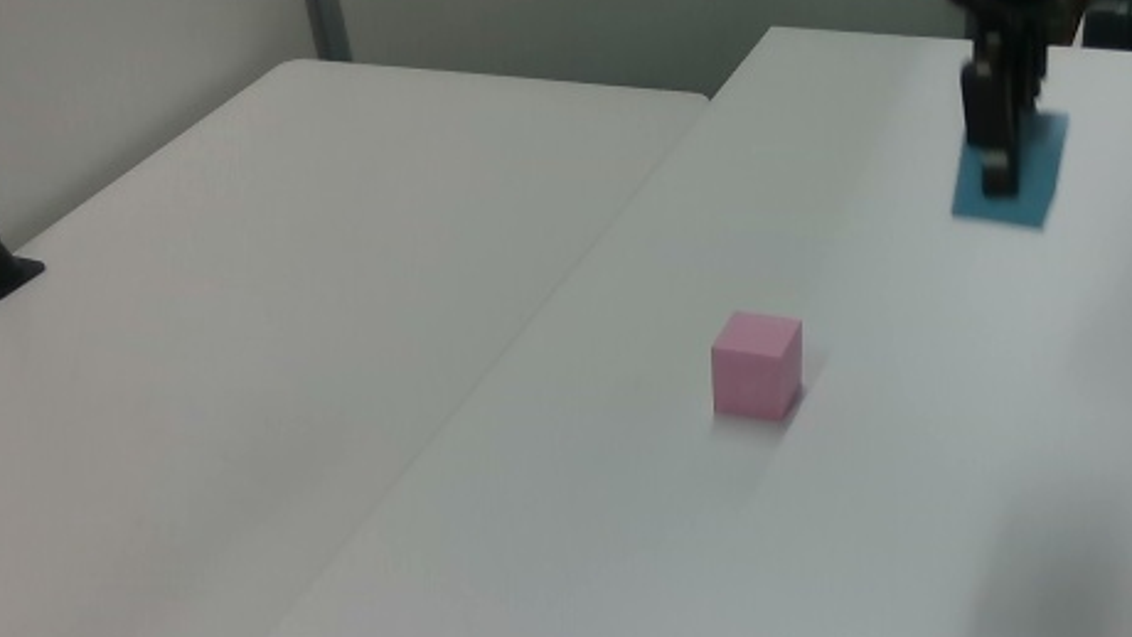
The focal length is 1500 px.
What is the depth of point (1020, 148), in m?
1.01
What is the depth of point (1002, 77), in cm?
89.0
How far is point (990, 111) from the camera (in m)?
0.91
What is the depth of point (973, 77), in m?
0.90
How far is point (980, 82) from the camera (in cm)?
89.5
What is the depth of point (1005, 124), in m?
0.91
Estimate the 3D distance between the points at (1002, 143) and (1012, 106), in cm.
2.9
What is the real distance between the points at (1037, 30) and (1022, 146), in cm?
9.1
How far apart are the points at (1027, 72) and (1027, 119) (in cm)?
7.2
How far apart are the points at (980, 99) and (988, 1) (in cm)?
5.7
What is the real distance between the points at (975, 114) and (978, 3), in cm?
6.5
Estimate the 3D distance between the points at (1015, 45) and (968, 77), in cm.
4.4
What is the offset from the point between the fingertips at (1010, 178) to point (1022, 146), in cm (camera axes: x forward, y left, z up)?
1.3, -1.1, 2.4
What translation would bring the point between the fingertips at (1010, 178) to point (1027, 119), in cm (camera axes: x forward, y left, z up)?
0.1, -1.2, 3.9
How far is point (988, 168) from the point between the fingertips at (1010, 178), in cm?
4.7
